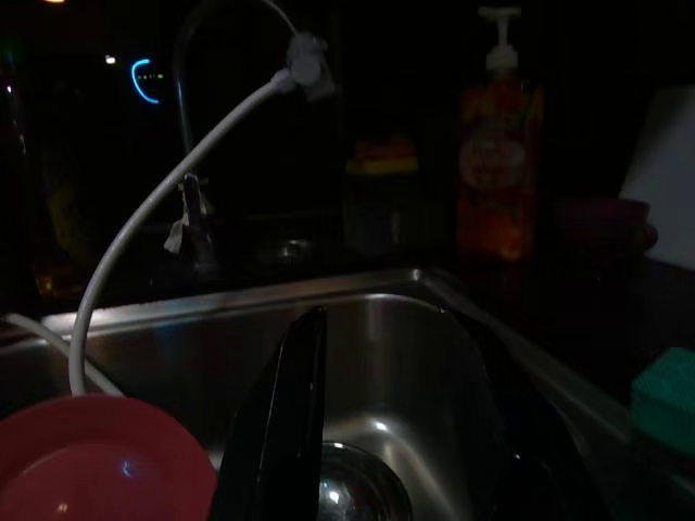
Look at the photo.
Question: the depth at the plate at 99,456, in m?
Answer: 0.334 meters

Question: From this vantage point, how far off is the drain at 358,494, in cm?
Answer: 39.5 centimeters

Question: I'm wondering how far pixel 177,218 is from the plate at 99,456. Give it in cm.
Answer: 30.2 centimeters

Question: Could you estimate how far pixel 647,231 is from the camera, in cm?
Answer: 44.2 centimeters

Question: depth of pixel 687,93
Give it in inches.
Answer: 18.8 inches

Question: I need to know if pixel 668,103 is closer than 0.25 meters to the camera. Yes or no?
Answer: no

